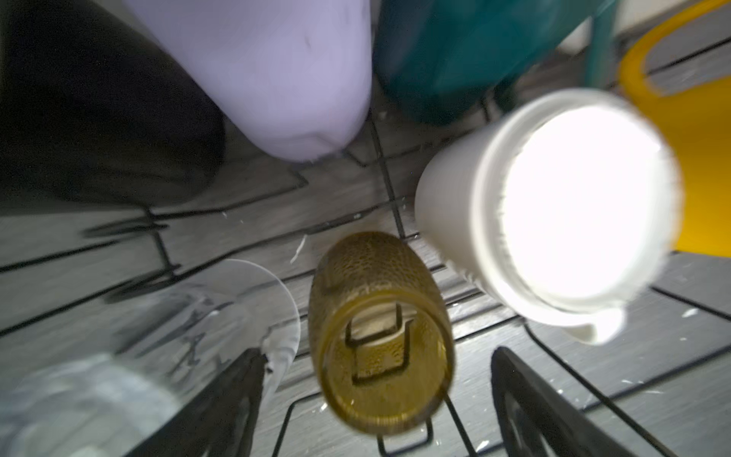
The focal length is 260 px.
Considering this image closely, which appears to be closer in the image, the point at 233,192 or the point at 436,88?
the point at 436,88

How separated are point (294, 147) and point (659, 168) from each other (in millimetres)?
148

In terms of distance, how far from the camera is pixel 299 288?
18.4 centimetres

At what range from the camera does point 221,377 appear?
7.5 cm

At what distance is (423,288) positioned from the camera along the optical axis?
9.7 centimetres

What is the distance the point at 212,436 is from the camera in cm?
6.6

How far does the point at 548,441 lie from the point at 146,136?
15.6 centimetres

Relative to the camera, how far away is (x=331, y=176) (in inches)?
7.03

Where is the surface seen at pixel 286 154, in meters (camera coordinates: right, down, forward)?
(-0.049, -0.033, 0.140)

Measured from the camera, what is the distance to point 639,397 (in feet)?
0.724

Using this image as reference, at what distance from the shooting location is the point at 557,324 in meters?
0.094

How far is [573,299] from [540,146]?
52 mm

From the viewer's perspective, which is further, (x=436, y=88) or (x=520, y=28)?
(x=436, y=88)

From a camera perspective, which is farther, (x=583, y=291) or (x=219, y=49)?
(x=583, y=291)

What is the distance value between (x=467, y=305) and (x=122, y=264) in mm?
246

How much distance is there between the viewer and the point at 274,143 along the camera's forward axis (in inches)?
4.85

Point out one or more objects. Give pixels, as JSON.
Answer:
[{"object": "clear glass", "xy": [138, 336]}, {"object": "amber glass", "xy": [380, 336]}]

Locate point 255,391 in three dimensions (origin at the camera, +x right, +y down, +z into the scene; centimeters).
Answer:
(-4.1, 5.5, 8.7)
